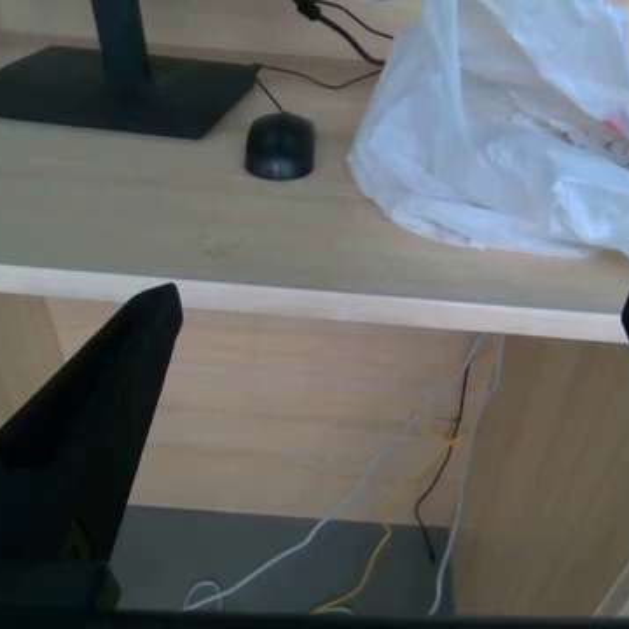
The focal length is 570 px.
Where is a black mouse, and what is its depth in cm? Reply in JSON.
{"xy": [282, 131], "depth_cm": 41.7}
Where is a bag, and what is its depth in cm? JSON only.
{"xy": [533, 149], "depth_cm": 30.3}
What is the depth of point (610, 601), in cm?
50.8
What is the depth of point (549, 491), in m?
0.671
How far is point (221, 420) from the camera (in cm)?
101.9
